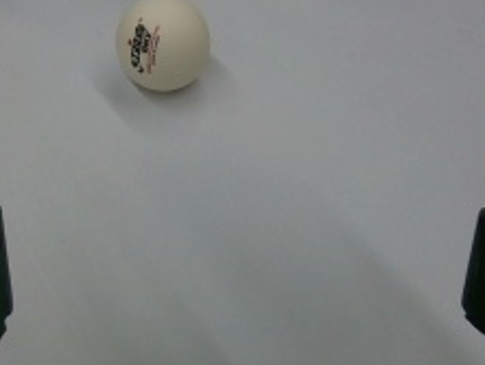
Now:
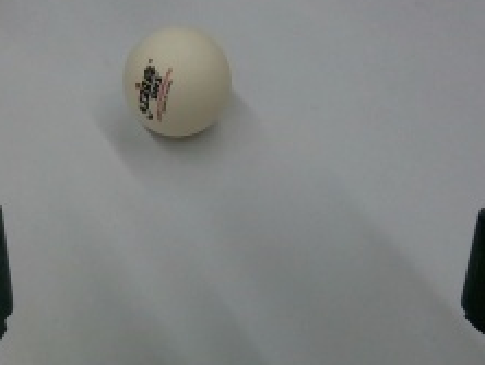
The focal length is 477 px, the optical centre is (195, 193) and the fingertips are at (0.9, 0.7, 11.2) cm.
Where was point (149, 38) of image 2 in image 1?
[138, 3]
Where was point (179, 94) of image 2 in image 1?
[166, 50]
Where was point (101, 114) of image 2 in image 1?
[94, 75]
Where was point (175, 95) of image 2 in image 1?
[163, 49]
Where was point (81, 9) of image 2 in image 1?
out of view
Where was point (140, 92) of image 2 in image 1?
[132, 48]
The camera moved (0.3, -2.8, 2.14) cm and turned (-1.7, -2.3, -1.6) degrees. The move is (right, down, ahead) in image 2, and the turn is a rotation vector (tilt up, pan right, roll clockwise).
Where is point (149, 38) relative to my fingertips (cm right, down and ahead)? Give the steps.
Match in image 1: (138, 3)
Lens distortion: small
With the camera's turn undone = (138, 3) rotated by (1.7, 2.3, 1.6) degrees = (162, -14)
Disparity in y = -14 - 38 = -52 px
Pixels from centre = -14 - 193 = -207 px
Depth = (focal length * move down - pixels from centre * move ahead) / disparity = (477 * (-2.8) - (-207) * 2.14) / (-52) = (-1335.6 - (-442.98)) / (-52) = -892.62 / (-52) = 17.2 cm
Right of the camera = (x - centre x) * depth / focal length = (149 - 195) * 17.2 / 477 = -1.7 cm
Down from the camera = (y - centre y) * depth / focal length = (38 - 193) * 17.2 / 477 = -5.6 cm
Offset = (right, down, depth) - fingertips = (-1.7, -5.6, 17.2) - (0.9, 0.7, 11.2) = (-2.6, -6.3, 6.0) cm
Between the fingers? no
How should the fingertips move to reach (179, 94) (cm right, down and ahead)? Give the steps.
Match in image 1: (166, 50)
Lens distortion: small
With the camera's turn undone = (166, 50) rotated by (1.7, 2.3, 1.6) degrees = (189, 34)
Disparity in y = 34 - 94 = -60 px
Pixels from centre = 34 - 193 = -159 px
Depth = (focal length * move down - pixels from centre * move ahead) / disparity = (477 * (-2.8) - (-159) * 2.14) / (-60) = (-1335.6 - (-340.26)) / (-60) = -995.34 / (-60) = 16.6 cm
Right of the camera = (x - centre x) * depth / focal length = (179 - 195) * 16.6 / 477 = -0.6 cm
Down from the camera = (y - centre y) * depth / focal length = (94 - 193) * 16.6 / 477 = -3.4 cm
Offset = (right, down, depth) - fingertips = (-0.6, -3.4, 16.6) - (0.9, 0.7, 11.2) = (-1.5, -4.1, 5.4) cm
Between the fingers? no
